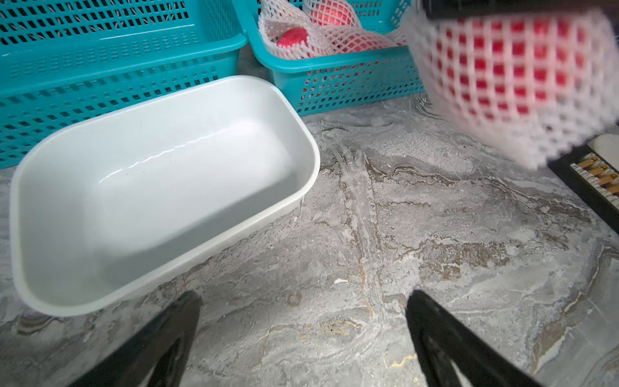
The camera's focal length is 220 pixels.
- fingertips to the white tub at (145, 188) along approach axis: 0.154 metres
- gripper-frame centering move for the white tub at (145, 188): 0.181 metres left, 0.028 metres down
